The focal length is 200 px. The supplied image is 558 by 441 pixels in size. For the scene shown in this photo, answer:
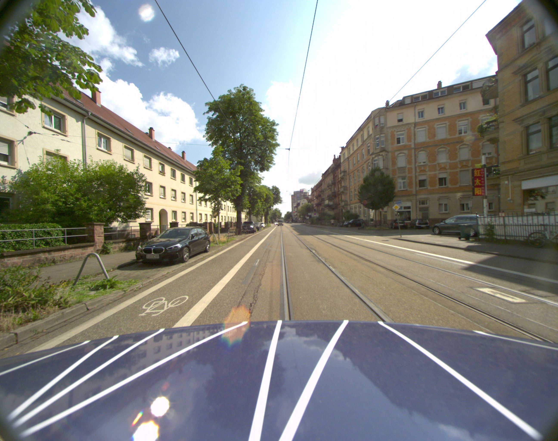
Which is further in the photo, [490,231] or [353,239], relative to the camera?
[353,239]

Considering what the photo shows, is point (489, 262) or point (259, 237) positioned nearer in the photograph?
point (489, 262)

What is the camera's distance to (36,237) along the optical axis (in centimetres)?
758

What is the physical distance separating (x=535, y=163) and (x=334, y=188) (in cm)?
4956

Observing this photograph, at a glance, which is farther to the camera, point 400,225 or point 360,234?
point 400,225

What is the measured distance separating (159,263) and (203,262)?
6.15 ft

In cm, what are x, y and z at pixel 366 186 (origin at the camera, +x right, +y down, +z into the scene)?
(1280, -532, 2901)

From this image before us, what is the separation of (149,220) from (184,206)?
8.21 meters

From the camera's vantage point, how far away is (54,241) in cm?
785

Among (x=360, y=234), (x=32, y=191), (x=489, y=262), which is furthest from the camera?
(x=360, y=234)

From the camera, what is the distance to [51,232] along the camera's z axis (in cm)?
788

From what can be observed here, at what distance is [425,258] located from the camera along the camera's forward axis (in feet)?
25.6

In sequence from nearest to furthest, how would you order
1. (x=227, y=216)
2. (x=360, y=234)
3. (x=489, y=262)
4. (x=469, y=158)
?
(x=489, y=262), (x=360, y=234), (x=469, y=158), (x=227, y=216)

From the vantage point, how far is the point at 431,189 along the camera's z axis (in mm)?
30873

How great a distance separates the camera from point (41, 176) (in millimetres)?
12266

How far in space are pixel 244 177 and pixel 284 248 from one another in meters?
10.4

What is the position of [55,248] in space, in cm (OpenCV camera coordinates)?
(-930, 106, 812)

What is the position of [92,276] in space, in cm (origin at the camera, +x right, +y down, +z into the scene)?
(-614, 177, 641)

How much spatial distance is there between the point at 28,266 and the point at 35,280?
521 cm

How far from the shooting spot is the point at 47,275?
656 centimetres

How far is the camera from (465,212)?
2935 cm

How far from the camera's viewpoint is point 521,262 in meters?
6.93

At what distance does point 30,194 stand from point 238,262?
490 inches
